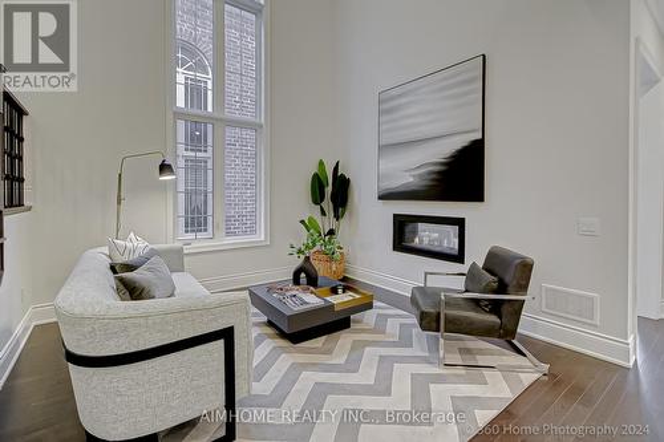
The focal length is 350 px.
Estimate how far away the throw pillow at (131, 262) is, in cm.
259.6
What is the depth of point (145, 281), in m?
2.231
